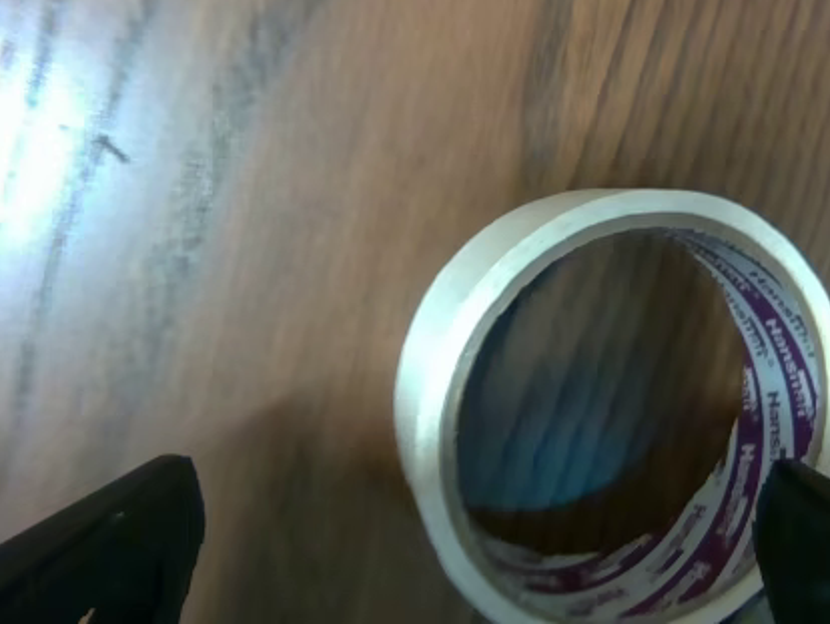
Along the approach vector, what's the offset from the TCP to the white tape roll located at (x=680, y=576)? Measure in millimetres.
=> Approximately 24mm.
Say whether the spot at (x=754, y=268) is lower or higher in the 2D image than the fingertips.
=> The spot at (x=754, y=268) is higher in the 2D image.
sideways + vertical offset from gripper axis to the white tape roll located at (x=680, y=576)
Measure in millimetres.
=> It's 45mm right and 48mm down.
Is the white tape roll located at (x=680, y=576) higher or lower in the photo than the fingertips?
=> The white tape roll located at (x=680, y=576) is lower in the photo.
